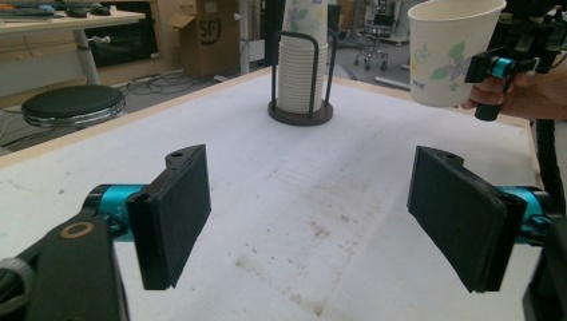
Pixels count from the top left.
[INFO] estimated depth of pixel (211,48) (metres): 2.634
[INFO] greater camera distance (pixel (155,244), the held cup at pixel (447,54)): held cup at pixel (447,54)
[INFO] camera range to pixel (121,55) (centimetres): 253.3
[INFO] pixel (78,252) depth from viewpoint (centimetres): 5.5
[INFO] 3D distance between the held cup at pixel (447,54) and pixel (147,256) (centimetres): 26.5
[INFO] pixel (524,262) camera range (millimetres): 241
